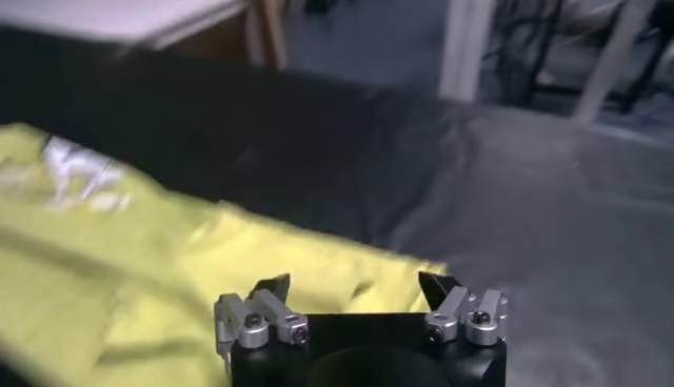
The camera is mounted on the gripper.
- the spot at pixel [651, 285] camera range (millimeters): 293
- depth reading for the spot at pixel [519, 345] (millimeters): 262
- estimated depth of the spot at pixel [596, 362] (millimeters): 249
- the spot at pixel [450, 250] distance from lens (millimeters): 334
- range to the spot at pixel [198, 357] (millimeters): 267
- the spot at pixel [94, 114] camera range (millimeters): 602
